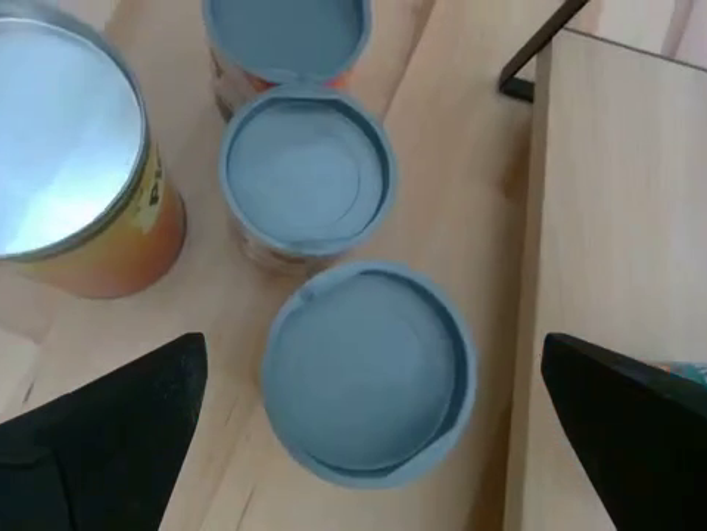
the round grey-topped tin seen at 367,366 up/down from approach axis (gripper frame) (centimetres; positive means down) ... 2.3
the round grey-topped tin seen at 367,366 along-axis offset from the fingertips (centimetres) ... 3.0
